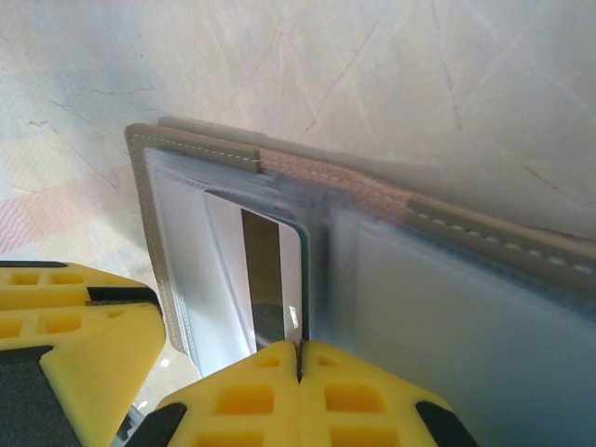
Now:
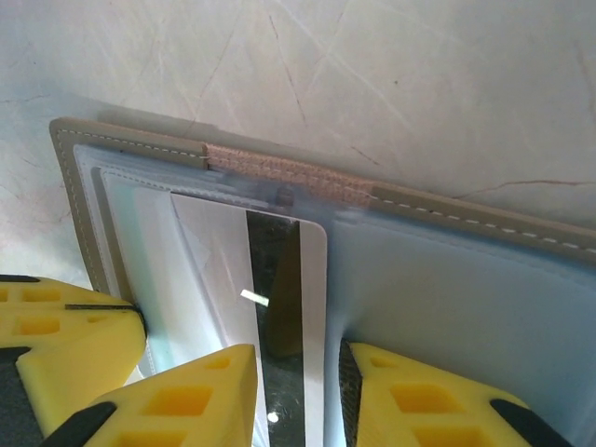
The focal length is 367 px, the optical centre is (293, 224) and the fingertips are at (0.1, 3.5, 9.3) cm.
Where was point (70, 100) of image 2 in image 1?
[173, 93]
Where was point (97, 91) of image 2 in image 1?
[203, 85]
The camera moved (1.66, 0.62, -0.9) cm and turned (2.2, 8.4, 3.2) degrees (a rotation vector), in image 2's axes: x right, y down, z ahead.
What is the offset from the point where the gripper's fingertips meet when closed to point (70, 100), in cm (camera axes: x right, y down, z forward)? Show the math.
Match in image 1: (173, 93)
Lens distortion: small
With the camera's turn undone = (173, 93) rotated by (-2.2, -8.4, -3.2) degrees = (105, 110)
Shift in x = 105 − 70 = 35 px
Pixels from centre = 105 − 293 = -188 px
Depth = (focal length × move right − pixels from centre × move ahead) / shift = (367 × 1.66 − (-188) × (-0.9)) / 35 = (609.22 − 169.2) / 35 = 440.02 / 35 = 12.6 cm
Right of the camera ≈ -7.8 cm
Down from the camera ≈ -4.3 cm
From the fingertips = (right, down, depth) − fingertips = (-7.8, -4.3, 12.6) − (0.1, 3.5, 9.3) = (-7.9, -7.8, 3.3) cm
Would the fingertips close on that exact spot? no
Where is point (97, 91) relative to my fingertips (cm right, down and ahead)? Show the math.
Match in image 1: (203, 85)
Lens distortion: small
With the camera's turn undone = (203, 85) rotated by (-2.2, -8.4, -3.2) degrees = (137, 101)
Shift in x = 137 − 97 = 40 px
Pixels from centre = 137 − 293 = -156 px
Depth = (focal length × move right − pixels from centre × move ahead) / shift = (367 × 1.66 − (-156) × (-0.9)) / 40 = (609.22 − 140.4) / 40 = 468.82 / 40 = 11.7 cm
Right of the camera = (x − centre x) × depth / focal length = (97 − 293) × 11.7 / 367 = -6.2 cm
Down from the camera = (y − centre y) × depth / focal length = (91 − 224) × 11.7 / 367 = -4.2 cm
From the fingertips = (right, down, depth) − fingertips = (-6.2, -4.2, 11.7) − (0.1, 3.5, 9.3) = (-6.3, -7.7, 2.4) cm
Would the fingertips close on that exact spot? no
